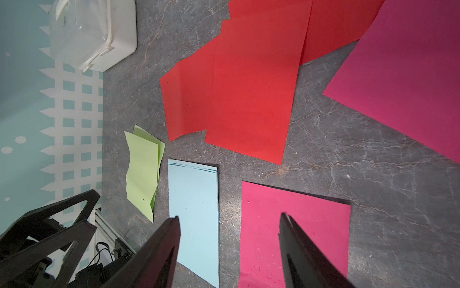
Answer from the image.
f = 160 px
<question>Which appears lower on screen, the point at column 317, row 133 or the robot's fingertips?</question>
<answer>The robot's fingertips.</answer>
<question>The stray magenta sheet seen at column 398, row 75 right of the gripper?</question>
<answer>Yes.</answer>
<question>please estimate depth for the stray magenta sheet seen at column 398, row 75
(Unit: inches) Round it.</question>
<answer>7</answer>
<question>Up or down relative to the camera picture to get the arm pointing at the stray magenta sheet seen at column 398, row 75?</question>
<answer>up</answer>
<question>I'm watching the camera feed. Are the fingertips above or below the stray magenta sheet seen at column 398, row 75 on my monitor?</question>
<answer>Below.</answer>
